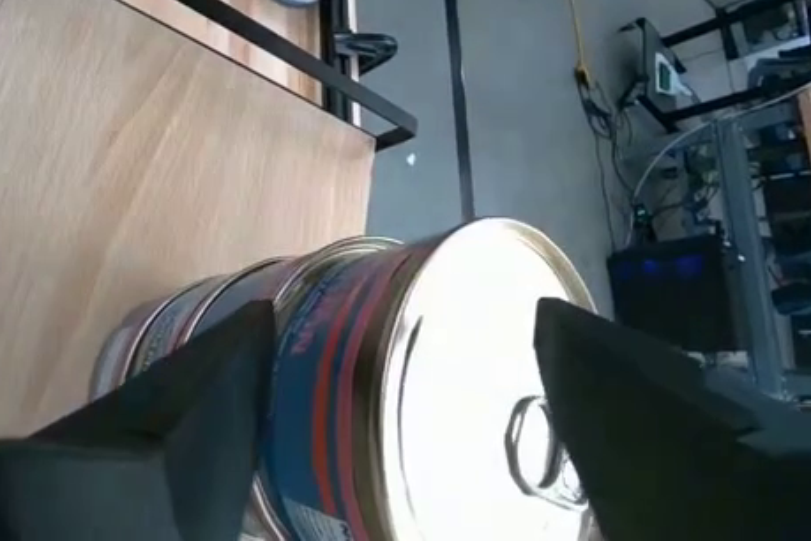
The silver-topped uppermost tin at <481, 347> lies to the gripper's right.
